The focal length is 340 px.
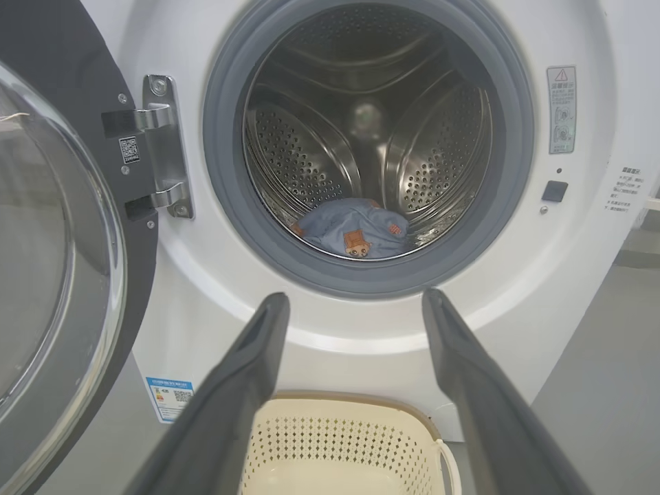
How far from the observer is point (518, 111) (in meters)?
0.285

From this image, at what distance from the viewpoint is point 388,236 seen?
51.6cm

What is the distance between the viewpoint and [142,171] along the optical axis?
296 mm

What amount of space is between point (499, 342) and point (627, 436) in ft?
1.317

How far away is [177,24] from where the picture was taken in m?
0.279

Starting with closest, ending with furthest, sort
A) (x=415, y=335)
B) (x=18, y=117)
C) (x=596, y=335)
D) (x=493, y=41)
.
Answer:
(x=18, y=117), (x=493, y=41), (x=415, y=335), (x=596, y=335)

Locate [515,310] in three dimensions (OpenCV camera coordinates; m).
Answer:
(0.217, 0.074, 0.376)

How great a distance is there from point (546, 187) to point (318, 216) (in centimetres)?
31.1

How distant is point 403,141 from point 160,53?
435 mm

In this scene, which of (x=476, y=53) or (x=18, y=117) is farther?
(x=476, y=53)

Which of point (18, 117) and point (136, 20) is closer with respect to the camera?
point (18, 117)

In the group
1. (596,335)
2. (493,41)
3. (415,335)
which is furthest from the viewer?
(596,335)

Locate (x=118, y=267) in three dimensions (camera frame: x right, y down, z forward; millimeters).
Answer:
(-127, 12, 215)

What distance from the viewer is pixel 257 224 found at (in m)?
0.372

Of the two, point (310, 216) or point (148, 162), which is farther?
point (310, 216)

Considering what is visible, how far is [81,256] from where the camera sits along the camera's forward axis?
24.3cm

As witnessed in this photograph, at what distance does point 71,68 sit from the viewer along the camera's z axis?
222 millimetres

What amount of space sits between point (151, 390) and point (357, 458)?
0.309 meters

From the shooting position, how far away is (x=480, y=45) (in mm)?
262

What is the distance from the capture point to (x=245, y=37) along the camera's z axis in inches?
11.00

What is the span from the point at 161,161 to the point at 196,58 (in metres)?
0.096

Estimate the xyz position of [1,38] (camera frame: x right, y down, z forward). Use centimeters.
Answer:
(-17.6, -11.2, 18.2)

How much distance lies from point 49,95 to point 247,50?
143 mm
